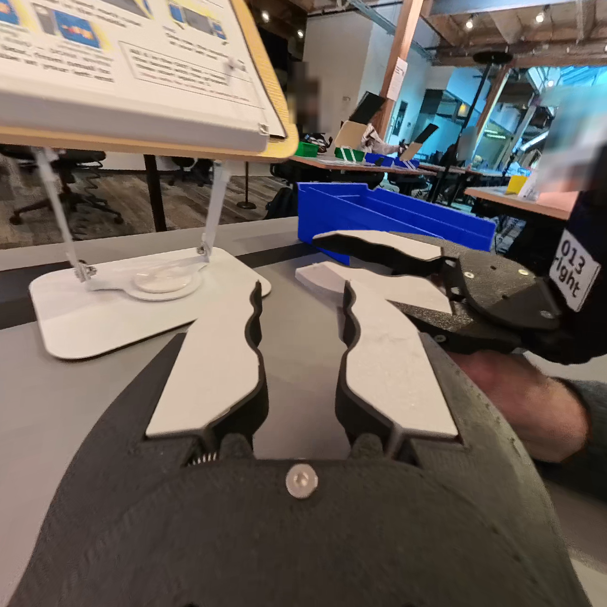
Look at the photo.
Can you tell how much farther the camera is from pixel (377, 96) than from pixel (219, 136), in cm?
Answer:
196.1 cm
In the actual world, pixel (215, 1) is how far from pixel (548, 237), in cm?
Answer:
181.7 cm
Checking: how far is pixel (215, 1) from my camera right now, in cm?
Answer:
27.4 cm
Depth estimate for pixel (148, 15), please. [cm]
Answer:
22.2 cm
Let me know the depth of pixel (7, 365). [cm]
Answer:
19.6 cm
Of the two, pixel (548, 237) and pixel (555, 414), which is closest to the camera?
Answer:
Pixel (555, 414)
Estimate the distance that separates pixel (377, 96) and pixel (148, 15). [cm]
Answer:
260.2 cm
